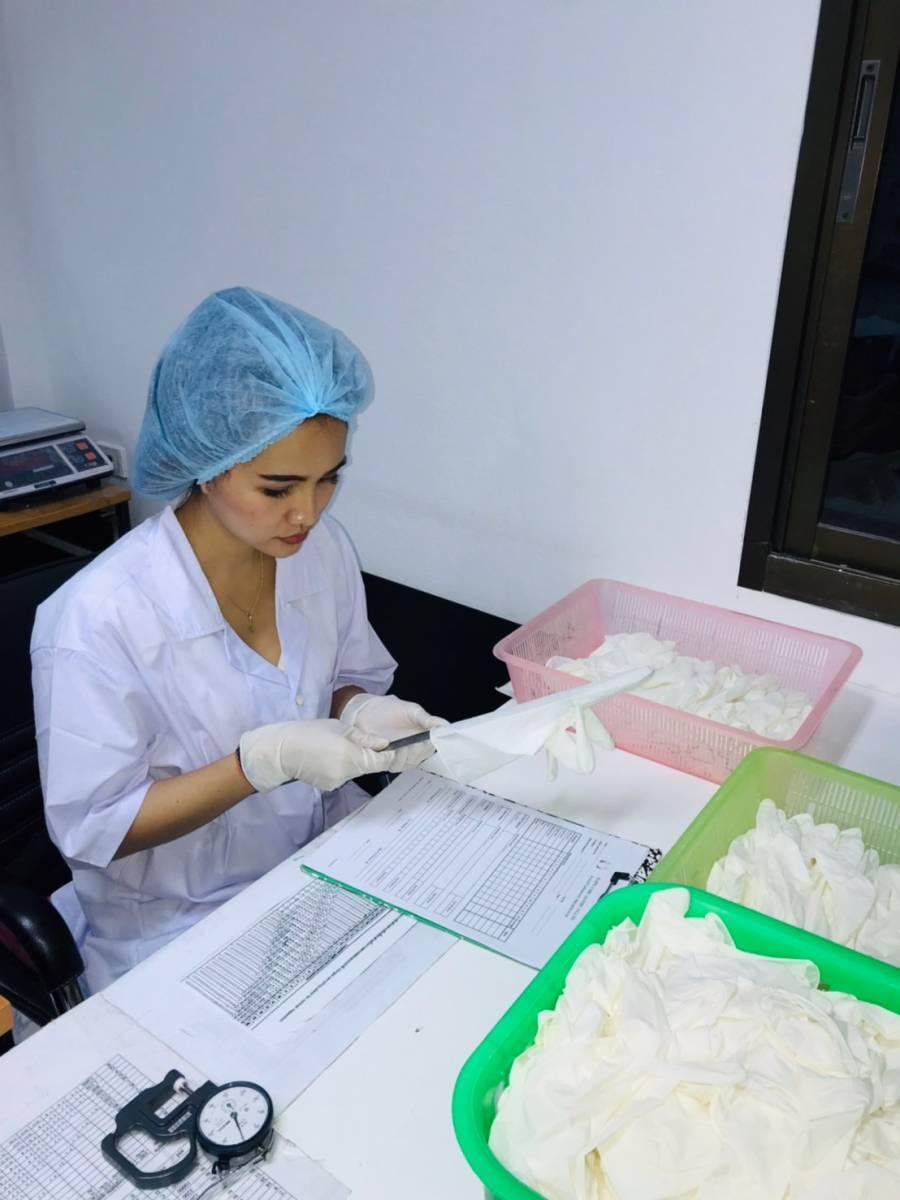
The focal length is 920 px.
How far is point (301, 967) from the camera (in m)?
0.96
